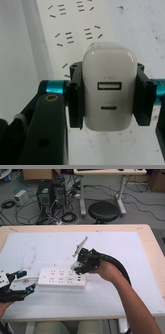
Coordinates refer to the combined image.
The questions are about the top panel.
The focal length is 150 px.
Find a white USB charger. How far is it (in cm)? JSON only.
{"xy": [109, 91], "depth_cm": 9.4}
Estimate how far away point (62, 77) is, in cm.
18.3
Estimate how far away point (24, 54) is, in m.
0.215
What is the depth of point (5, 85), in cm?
20.4
